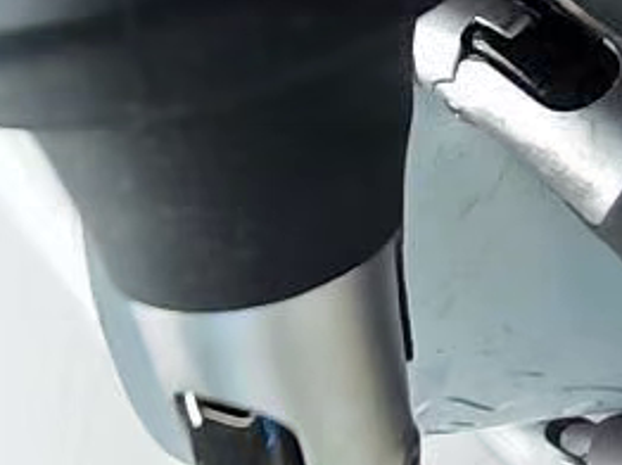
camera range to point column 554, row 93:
8.7 centimetres
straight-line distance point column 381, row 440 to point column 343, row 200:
2.9 centimetres
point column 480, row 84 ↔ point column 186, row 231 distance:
4.7 centimetres
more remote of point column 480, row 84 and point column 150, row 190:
point column 480, row 84
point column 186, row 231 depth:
6.4 centimetres
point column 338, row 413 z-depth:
7.4 centimetres
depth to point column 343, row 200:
6.4 centimetres
